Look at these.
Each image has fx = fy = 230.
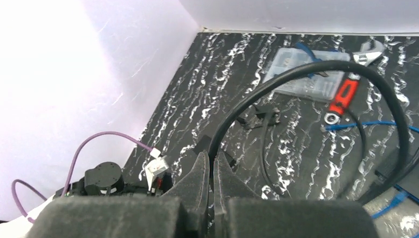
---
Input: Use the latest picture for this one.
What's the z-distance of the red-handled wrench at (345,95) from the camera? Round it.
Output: roughly 58 cm
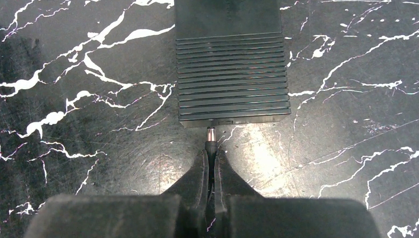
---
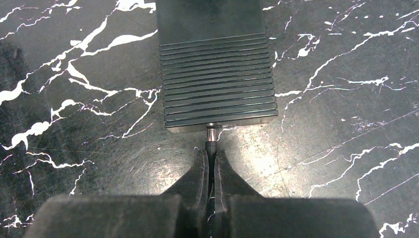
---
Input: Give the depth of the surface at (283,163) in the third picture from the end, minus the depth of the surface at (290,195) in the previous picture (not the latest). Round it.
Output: 45 cm
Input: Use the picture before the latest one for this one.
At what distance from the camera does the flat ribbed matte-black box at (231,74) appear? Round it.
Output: roughly 14 cm
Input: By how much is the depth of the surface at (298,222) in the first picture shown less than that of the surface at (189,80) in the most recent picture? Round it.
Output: 11 cm
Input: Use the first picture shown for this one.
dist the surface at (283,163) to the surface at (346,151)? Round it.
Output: roughly 15 cm
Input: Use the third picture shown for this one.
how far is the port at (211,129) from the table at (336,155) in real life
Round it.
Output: roughly 9 cm
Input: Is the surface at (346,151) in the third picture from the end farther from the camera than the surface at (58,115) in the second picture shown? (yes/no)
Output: yes
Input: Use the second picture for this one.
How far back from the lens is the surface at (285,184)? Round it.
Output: roughly 15 cm
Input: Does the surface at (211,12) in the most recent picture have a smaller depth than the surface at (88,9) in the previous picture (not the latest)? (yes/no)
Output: yes
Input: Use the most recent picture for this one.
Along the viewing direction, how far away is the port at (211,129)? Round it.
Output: roughly 14 cm
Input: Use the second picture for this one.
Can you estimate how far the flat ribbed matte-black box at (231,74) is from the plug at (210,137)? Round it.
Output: roughly 4 cm
